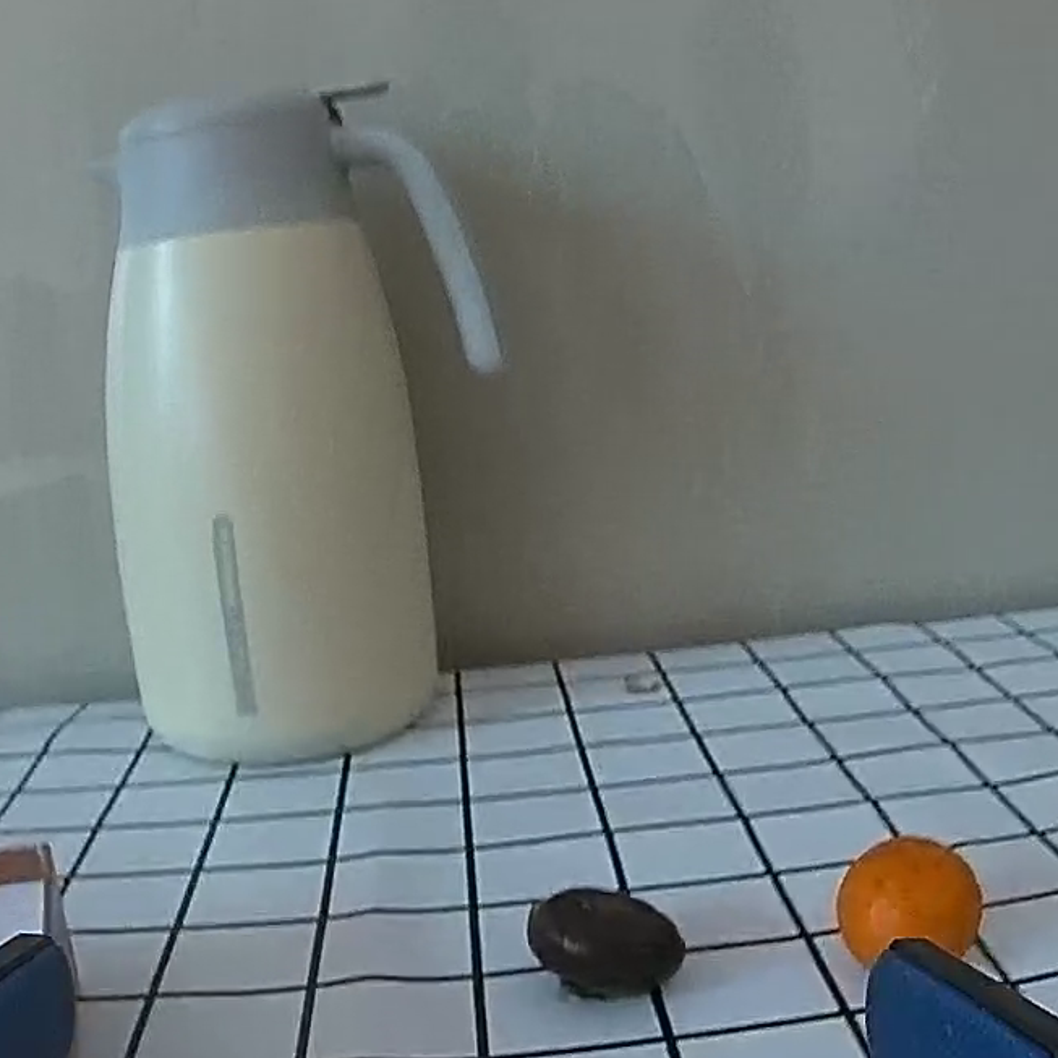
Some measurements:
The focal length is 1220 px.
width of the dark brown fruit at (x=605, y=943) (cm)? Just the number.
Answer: 2.8
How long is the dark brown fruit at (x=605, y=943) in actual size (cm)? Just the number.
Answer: 4.1
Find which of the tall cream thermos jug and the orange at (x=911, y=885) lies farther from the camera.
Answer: tall cream thermos jug
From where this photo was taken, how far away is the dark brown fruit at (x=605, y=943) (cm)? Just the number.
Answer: 30.5
